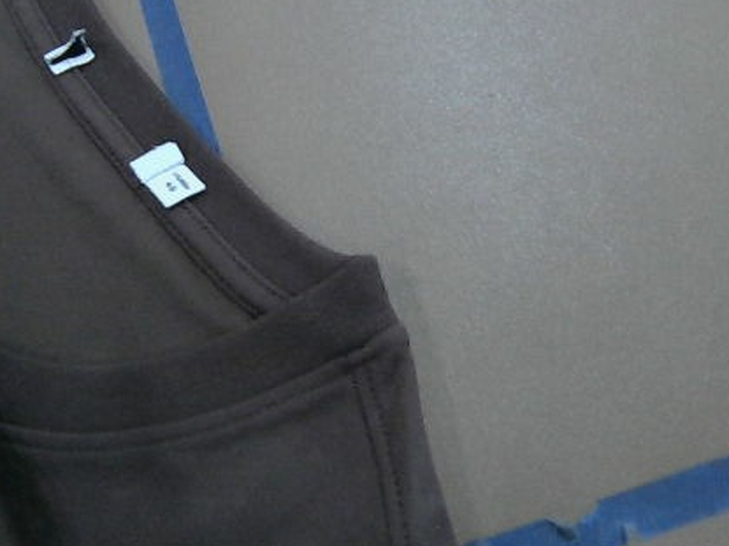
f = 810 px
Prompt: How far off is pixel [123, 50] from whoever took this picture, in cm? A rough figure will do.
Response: 24 cm.

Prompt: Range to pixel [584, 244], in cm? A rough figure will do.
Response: 20 cm.

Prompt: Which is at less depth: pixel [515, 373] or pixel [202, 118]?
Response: Pixel [515, 373].

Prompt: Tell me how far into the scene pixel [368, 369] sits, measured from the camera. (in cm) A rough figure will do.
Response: 19 cm.

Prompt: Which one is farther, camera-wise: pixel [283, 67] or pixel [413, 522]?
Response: Pixel [283, 67].

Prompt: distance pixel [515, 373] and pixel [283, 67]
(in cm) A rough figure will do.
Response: 11 cm.

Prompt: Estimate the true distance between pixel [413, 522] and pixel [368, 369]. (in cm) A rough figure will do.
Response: 3 cm.

